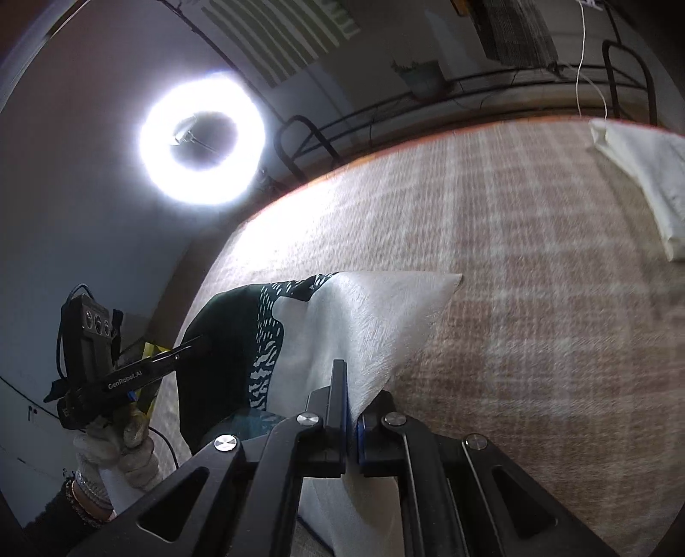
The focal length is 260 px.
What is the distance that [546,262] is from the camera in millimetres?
152

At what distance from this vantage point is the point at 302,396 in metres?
0.17

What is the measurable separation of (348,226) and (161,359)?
261 mm

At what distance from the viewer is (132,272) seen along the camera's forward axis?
1.87 meters

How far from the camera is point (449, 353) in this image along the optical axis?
16.5cm

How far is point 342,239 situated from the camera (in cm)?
31.0

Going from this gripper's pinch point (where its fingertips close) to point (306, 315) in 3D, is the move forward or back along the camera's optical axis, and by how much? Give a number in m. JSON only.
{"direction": "forward", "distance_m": 0.052}

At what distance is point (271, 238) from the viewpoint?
17.55 inches

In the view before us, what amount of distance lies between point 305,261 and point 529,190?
27.3 centimetres

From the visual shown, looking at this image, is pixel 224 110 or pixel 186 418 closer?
pixel 186 418

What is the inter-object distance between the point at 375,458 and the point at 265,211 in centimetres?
58.1

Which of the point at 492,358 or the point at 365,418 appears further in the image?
the point at 492,358

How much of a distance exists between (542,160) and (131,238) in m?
2.77

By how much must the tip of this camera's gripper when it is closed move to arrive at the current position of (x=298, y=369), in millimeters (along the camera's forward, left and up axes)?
(46, 33, -12)

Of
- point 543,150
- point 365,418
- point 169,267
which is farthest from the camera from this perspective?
point 169,267

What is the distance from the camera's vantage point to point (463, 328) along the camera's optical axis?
169mm

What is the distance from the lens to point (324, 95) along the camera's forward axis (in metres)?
1.09

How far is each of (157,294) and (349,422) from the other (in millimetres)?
2714

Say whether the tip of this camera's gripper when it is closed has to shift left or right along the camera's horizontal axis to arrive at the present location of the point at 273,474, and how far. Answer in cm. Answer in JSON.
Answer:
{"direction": "left", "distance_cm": 1.9}

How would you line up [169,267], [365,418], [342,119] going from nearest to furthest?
[365,418]
[342,119]
[169,267]

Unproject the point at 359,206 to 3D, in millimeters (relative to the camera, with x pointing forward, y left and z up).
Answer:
(328, -19, 118)

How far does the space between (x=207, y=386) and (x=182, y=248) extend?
2650 millimetres

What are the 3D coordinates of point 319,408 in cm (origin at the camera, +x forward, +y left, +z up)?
(8.8, 0.9, -3.9)

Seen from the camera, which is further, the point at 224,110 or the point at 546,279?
the point at 224,110

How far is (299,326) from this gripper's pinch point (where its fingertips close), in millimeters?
66

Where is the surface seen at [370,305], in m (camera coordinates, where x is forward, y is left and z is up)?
(0.125, -0.012, -0.004)

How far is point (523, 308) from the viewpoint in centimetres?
14.9
